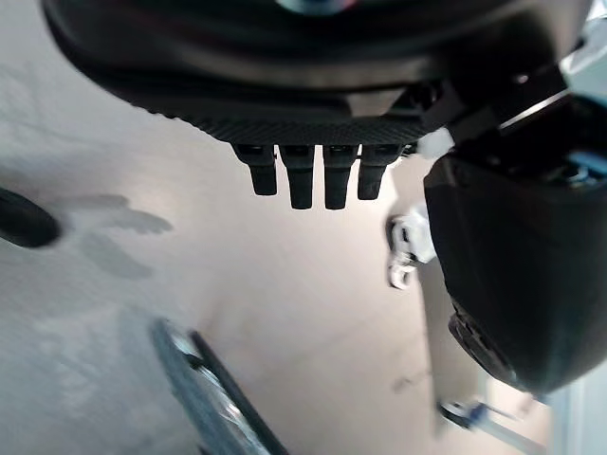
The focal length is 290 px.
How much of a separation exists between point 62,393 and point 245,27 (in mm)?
685

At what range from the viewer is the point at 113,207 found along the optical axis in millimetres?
520

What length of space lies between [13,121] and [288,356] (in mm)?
701

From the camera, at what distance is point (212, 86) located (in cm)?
5.3

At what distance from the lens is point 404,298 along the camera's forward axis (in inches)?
38.69

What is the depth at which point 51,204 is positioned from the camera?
1.549 feet

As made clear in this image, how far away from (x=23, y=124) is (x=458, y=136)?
0.654 m

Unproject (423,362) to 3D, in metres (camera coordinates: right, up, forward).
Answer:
(0.381, -0.455, 1.036)

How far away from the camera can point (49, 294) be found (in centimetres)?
47.4

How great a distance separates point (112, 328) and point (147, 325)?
0.182 ft

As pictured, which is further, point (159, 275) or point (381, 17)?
point (159, 275)

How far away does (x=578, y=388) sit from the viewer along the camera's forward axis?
766 millimetres

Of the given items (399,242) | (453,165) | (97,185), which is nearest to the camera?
(453,165)

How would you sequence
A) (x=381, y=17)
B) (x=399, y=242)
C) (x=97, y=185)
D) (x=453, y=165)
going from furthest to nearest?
(x=399, y=242)
(x=97, y=185)
(x=453, y=165)
(x=381, y=17)

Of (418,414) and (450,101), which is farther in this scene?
(418,414)

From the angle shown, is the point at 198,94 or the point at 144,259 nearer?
the point at 198,94

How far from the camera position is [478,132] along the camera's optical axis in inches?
2.37

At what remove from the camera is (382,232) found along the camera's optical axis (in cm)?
92.5

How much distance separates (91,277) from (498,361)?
2.022ft

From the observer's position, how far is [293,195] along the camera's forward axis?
0.158 meters

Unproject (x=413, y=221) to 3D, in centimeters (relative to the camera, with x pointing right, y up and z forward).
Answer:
(29.6, 4.6, 89.4)

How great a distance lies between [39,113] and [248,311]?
0.517 metres

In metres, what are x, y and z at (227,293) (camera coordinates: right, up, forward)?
(-0.200, -0.127, 0.637)
